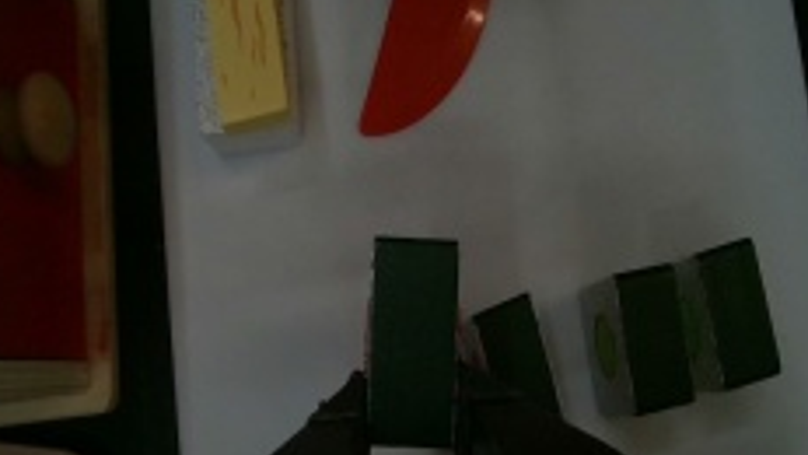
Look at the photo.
* **depth at the green sushi roll:** 18.5 centimeters
* **the green sushi roll aperture needed:** 3.5 centimeters
* **Distance (the green sushi roll located at (666, 334), the white mat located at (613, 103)):** 8.0 centimeters
